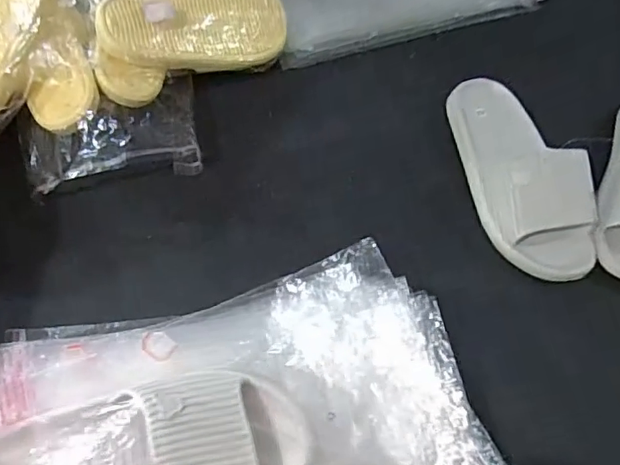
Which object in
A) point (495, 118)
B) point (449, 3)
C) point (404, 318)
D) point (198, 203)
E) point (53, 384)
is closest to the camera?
point (53, 384)

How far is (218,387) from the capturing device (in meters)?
0.447

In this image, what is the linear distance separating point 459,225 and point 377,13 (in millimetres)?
368

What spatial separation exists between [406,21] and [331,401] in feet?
1.894

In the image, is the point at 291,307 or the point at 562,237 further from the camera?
the point at 562,237

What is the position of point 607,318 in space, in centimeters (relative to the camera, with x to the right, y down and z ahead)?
(31.7, 9.4, 64.2)

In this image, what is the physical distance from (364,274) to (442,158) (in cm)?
24.5

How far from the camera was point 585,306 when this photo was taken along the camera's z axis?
642 millimetres

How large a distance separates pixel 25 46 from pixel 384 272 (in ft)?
1.442

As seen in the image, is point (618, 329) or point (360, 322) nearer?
point (360, 322)

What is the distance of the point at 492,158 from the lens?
66.8 cm

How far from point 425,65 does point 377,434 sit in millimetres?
499

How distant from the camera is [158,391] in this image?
42.1 centimetres

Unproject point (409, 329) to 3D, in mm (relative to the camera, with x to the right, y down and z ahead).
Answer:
(88, 89, 509)

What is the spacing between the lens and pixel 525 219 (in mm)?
637

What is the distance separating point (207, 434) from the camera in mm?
421

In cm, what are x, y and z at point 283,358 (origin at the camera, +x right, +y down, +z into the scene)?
(-2.6, 11.8, 50.1)

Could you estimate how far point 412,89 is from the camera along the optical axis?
75.2 centimetres

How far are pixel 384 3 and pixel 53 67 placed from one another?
1.638 feet

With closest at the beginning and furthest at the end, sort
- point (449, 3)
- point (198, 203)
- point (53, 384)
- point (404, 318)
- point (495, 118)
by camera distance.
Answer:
point (53, 384), point (404, 318), point (198, 203), point (495, 118), point (449, 3)

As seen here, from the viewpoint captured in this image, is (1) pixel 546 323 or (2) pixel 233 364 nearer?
(2) pixel 233 364

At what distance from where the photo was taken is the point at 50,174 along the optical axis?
55.0 centimetres

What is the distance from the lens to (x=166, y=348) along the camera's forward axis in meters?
0.477
